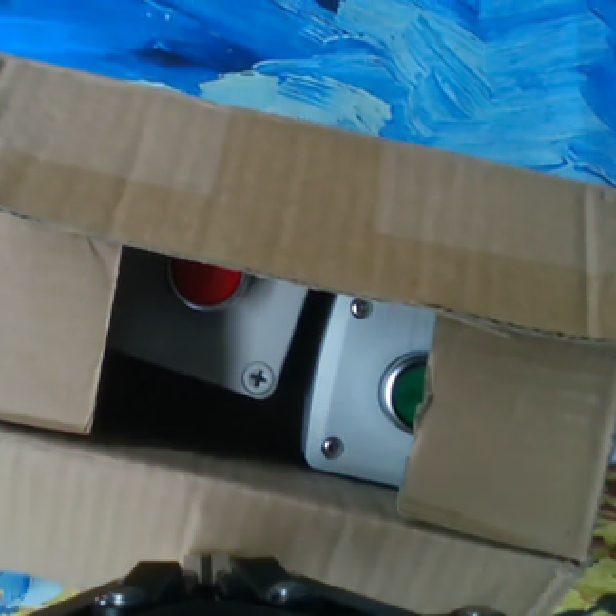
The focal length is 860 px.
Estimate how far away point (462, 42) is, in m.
0.39
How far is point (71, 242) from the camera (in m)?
0.25
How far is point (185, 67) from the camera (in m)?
0.39
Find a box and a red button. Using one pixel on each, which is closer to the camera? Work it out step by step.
Box: at (78, 162), depth ≈ 23.5 cm
Red button: at (206, 284), depth ≈ 29.9 cm
Comparison: 23.5 < 29.9
Closer to the camera: box
